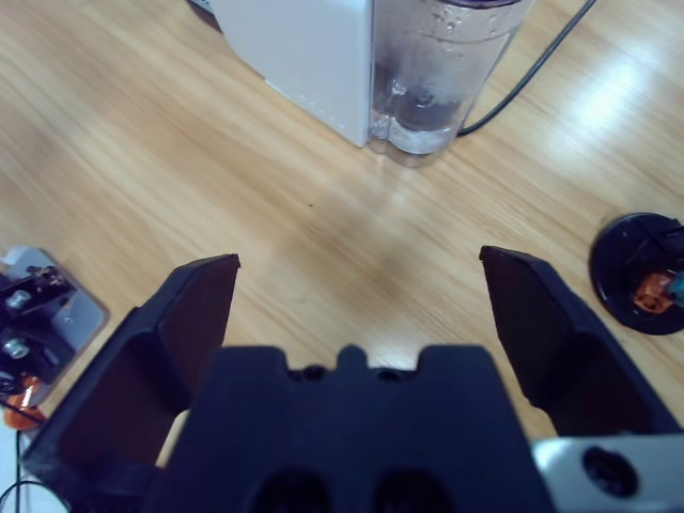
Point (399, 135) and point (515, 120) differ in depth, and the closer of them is point (399, 135).
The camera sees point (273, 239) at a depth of 29.9 centimeters.
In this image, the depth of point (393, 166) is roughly 30.8 centimeters.
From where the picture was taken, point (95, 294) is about 29.5 centimeters away.
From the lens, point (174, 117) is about 32.1 centimeters away.
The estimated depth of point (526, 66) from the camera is 32.1 centimeters.
